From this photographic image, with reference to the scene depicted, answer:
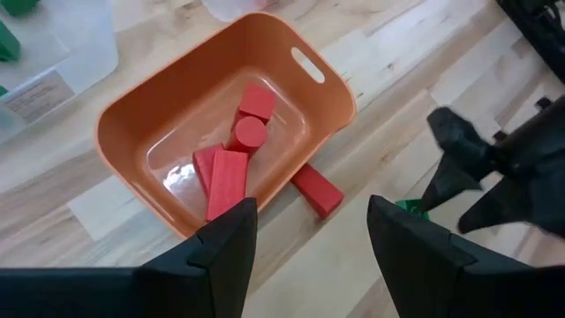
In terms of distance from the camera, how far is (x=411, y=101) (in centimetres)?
41.6

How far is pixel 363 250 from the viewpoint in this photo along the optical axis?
0.334 metres

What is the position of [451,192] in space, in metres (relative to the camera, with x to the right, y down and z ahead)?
(0.161, 0.029, 0.275)

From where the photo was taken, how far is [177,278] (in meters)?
0.046

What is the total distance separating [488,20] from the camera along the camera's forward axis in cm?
52.6

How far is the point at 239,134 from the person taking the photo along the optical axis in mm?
259

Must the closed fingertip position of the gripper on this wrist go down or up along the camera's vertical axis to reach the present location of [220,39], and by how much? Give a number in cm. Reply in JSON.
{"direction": "up", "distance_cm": 13.5}

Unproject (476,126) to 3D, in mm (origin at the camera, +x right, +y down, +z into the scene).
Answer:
(299, -56, 444)

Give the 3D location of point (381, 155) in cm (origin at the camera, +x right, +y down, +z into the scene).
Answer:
(12.7, -0.8, 37.6)

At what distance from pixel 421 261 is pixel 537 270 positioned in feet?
0.099

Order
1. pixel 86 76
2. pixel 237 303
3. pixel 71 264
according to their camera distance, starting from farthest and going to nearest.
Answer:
pixel 86 76 → pixel 71 264 → pixel 237 303

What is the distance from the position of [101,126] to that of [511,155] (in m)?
0.336

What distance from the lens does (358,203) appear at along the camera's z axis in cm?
34.7

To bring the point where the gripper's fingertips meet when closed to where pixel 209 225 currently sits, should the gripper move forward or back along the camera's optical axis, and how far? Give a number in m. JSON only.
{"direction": "back", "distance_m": 0.029}

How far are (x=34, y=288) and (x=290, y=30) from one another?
0.963 feet

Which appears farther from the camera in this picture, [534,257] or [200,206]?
[534,257]

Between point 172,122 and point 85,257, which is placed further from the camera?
point 172,122

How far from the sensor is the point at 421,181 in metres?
0.385

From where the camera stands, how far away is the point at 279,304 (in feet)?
0.956

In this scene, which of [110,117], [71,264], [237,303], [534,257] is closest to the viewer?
[237,303]

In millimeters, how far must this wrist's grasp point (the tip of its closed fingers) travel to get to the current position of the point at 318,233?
224

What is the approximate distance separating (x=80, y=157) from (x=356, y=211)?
0.975 ft

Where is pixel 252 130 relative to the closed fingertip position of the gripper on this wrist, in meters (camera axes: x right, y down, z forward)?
(-0.040, -0.049, 0.155)

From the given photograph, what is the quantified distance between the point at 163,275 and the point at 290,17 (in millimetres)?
408

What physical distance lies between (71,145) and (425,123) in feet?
1.423

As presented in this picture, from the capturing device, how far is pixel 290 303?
0.295m

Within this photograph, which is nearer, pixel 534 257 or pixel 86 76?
pixel 86 76
